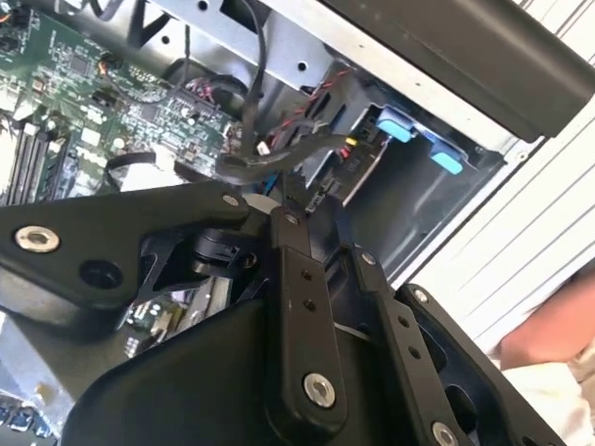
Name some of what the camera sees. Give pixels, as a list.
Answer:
- black disk wire (275, 155)

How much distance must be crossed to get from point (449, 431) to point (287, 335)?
33 millimetres

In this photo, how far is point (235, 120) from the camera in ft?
1.029

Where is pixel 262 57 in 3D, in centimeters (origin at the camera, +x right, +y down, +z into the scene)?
(-1.9, -9.1, 21.0)

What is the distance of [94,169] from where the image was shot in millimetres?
333

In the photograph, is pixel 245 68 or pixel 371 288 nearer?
pixel 371 288

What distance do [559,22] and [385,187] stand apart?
195 millimetres

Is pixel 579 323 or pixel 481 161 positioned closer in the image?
pixel 481 161

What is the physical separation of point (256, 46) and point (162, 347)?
0.186 m

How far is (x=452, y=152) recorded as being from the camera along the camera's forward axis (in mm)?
185

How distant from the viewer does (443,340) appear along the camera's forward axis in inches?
4.06

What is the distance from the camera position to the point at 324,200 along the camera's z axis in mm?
152

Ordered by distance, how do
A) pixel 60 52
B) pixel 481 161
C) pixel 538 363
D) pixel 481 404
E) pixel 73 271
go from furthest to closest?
pixel 538 363
pixel 60 52
pixel 481 161
pixel 481 404
pixel 73 271

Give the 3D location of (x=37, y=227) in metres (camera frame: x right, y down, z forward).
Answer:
(-0.047, 0.001, 0.068)

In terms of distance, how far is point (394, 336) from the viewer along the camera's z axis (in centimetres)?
8.5

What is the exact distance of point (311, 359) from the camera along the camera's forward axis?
0.069 meters

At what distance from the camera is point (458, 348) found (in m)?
0.099

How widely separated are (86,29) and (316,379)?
1.045 ft
